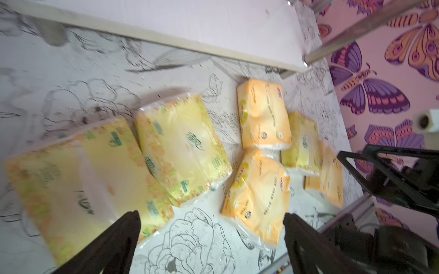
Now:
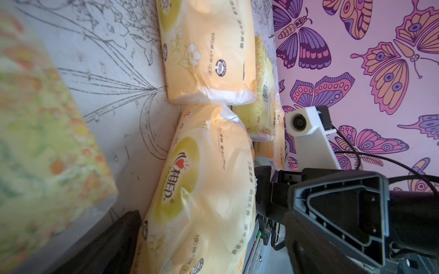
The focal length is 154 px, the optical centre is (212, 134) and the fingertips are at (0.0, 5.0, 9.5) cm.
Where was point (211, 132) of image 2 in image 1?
[255, 160]
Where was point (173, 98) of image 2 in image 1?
[244, 147]
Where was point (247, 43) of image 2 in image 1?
[279, 122]
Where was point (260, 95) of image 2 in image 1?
[297, 144]
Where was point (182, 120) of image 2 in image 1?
[244, 155]
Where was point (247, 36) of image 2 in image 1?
[278, 119]
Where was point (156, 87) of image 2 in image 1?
[238, 143]
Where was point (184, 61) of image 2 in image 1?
[248, 134]
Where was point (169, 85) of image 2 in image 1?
[243, 142]
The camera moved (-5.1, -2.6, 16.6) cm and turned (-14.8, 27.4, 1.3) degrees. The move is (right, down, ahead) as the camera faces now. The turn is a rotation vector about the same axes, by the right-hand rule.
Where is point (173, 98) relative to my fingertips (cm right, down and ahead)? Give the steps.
Same point in image 1: (244, 147)
Lens distortion: small
Without the rotation = (244, 147) rotated by (14.8, -27.4, -1.3) degrees = (168, 106)
Shift in y = 106 - 98 = 8 px, too small to triangulate
Estimated depth ≈ 11.7 cm
Right of the camera = (x - centre x) · depth / focal length = (173 - 212) · 11.7 / 154 = -3.0 cm
Down from the camera = (y - centre y) · depth / focal length = (98 - 134) · 11.7 / 154 = -2.7 cm
From the fingertips = (right, down, depth) - fingertips = (-3.0, -2.7, 11.7) - (0.0, 5.0, 9.5) = (-3.0, -7.7, 2.2) cm
If I closed now, would that point be between the fingertips? no
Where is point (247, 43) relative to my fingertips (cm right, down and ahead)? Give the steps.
Same point in image 1: (279, 122)
Lens distortion: small
Without the rotation = (279, 122) rotated by (14.8, -27.4, -1.3) degrees = (202, 82)
Shift in x = 202 - 247 = -45 px
Pixels from centre = 202 - 212 = -10 px
Depth = (focal length · move right - pixels from centre · move ahead) / shift = (154 · (-5.1) - (-10) · 16.6) / (-45) = (-785.4 - (-166)) / (-45) = -619.4 / (-45) = 13.8 cm
Right of the camera ≈ 3.2 cm
Down from the camera ≈ -7.6 cm
From the fingertips = (right, down, depth) - fingertips = (3.2, -7.6, 13.8) - (0.0, 5.0, 9.5) = (3.2, -12.6, 4.3) cm
If I closed now, would that point be between the fingertips? no
